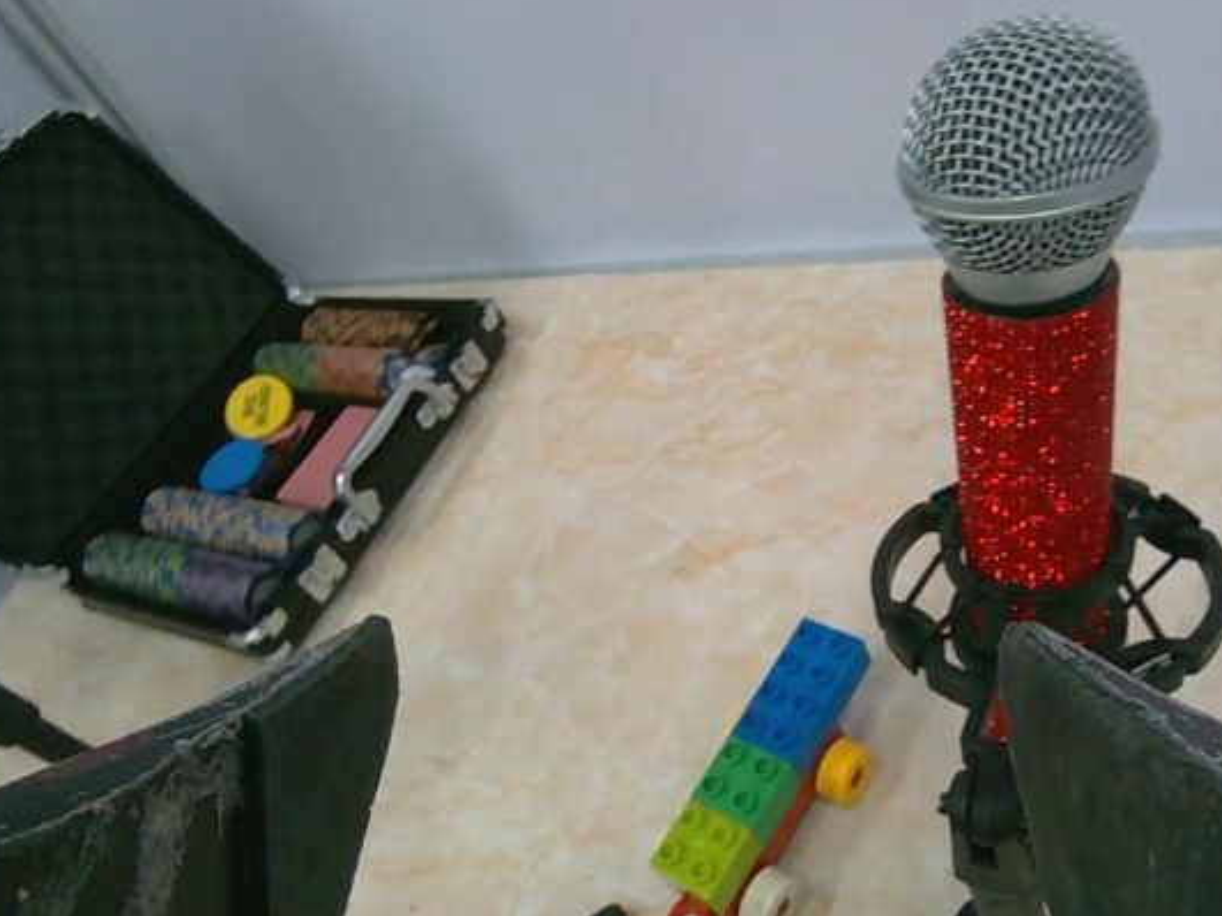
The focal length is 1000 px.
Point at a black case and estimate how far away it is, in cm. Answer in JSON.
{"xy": [14, 364], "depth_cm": 68.5}
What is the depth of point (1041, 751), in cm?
12.8
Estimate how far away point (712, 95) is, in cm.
66.2
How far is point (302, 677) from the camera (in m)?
0.12
